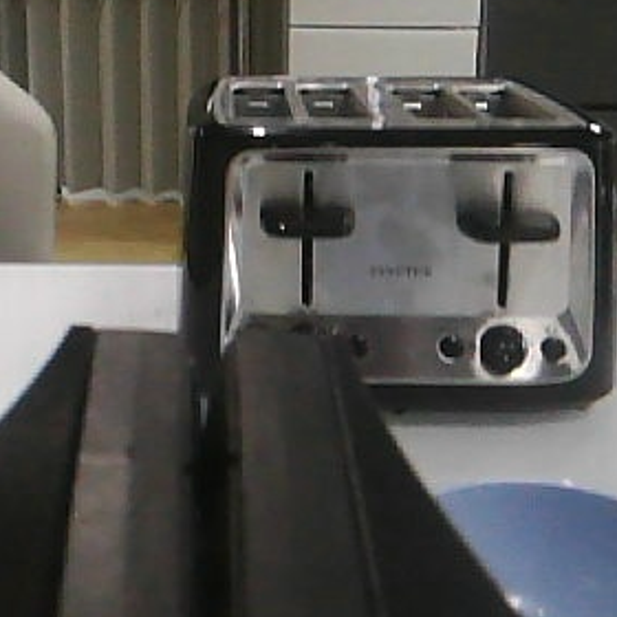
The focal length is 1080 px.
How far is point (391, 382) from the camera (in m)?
0.634
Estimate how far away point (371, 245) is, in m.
0.629
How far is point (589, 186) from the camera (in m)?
0.613
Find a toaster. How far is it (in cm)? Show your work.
Location: (424, 221)
Opposite edges: (184, 239), (616, 244)
Apparent size = √((616 − 184)² + (244 − 239)²) = 432 px
Actual size ≈ 24.8 cm
Depth = focal length × actual size / apparent size = 1080 × 24.8 / 432 = 62.0 cm
